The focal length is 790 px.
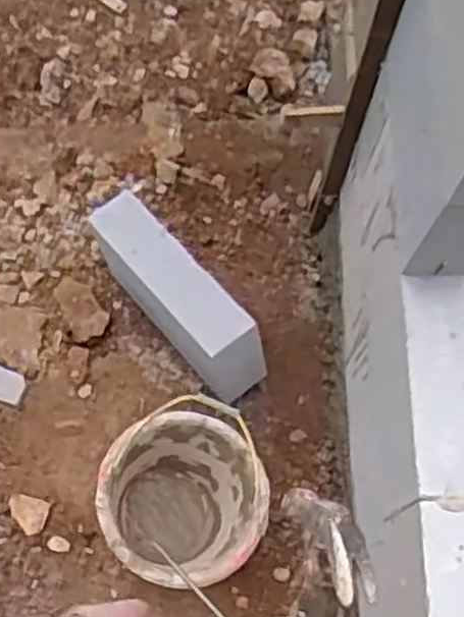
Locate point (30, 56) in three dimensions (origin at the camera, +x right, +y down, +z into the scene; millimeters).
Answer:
(-488, -588, 1967)

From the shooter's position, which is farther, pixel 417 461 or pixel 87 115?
pixel 87 115

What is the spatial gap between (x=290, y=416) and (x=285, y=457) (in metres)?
0.083

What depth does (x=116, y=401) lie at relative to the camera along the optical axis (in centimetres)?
150.0

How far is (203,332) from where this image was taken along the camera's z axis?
4.421ft

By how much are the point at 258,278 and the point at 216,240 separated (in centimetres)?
12.5

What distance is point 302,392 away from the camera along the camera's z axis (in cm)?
157.7

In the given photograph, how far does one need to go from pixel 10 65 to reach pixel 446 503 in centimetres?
147.3

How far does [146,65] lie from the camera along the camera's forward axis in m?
1.961

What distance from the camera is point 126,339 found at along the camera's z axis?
1.569 metres

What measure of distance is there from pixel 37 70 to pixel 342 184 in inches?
32.71

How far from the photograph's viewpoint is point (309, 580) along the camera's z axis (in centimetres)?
46.1

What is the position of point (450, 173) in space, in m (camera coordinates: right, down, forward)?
(0.243, -0.145, 0.965)

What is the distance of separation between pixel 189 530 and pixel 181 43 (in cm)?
117.8

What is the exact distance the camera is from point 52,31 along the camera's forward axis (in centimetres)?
198.9

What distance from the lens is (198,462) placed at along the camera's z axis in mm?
1374

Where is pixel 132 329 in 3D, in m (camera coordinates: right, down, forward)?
(-0.203, 0.047, 1.582)

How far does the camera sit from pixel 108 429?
1.462 m

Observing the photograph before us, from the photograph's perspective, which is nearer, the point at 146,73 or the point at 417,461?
the point at 417,461

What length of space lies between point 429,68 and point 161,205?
0.803 meters
